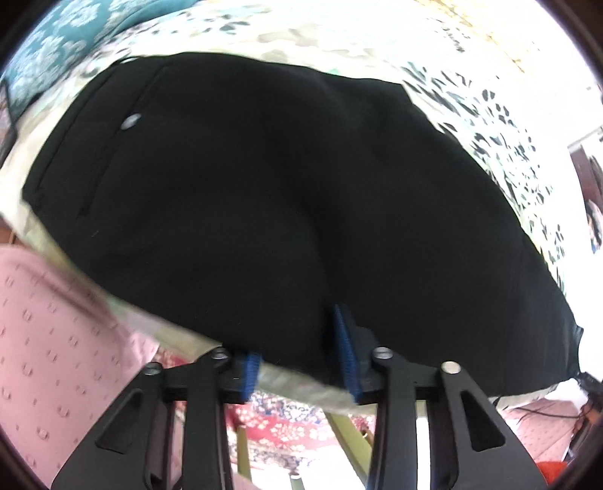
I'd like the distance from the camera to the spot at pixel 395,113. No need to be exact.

Depth: 0.16 m.

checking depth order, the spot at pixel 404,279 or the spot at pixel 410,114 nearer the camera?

The closer one is the spot at pixel 404,279.

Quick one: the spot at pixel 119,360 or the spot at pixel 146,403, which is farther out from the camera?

the spot at pixel 119,360

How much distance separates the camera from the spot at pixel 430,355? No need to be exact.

Depth: 0.13 m.

